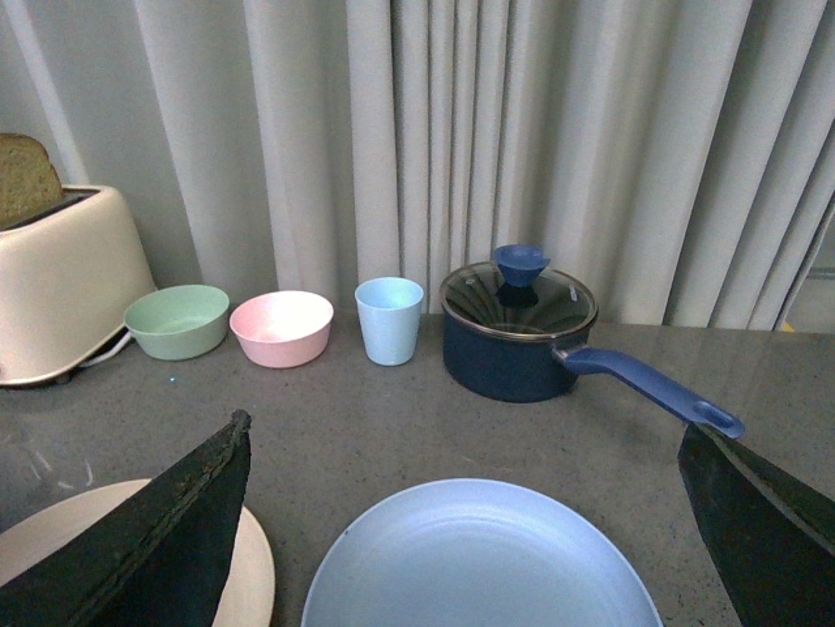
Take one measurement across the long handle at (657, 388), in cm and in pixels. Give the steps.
True size: about 16.3 cm
Edge pixels: (568, 350), (744, 426)
Size in the image = sqrt((744 - 568)^2 + (426 - 350)^2) = 192 px
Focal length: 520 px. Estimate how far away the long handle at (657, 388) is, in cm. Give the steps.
Depth = focal length * true size / size in the image = 520 * 16.3 / 192 = 44.1 cm
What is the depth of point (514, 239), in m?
0.65
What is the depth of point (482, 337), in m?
0.52
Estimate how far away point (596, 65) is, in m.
0.53
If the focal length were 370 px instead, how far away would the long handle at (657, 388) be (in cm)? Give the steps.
Depth = focal length * true size / size in the image = 370 * 16.3 / 192 = 31.4 cm
